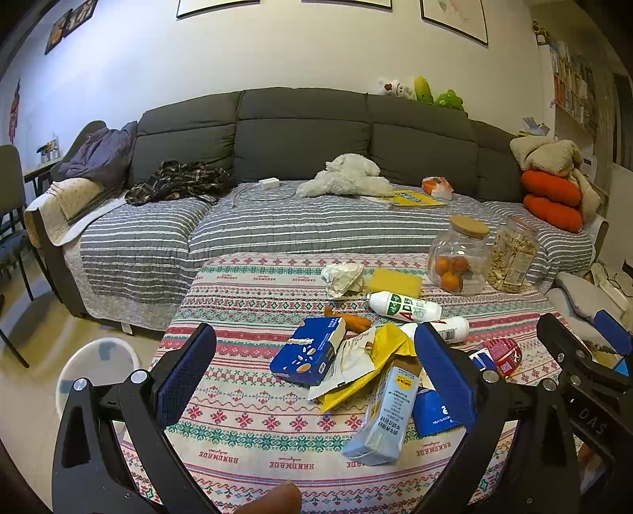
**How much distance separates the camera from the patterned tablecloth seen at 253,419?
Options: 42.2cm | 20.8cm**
20.8cm

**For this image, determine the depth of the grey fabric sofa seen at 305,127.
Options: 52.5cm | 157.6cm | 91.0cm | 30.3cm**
91.0cm

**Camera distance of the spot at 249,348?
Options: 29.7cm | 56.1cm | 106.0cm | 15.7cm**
29.7cm

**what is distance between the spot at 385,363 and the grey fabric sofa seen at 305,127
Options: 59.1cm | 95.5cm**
95.5cm

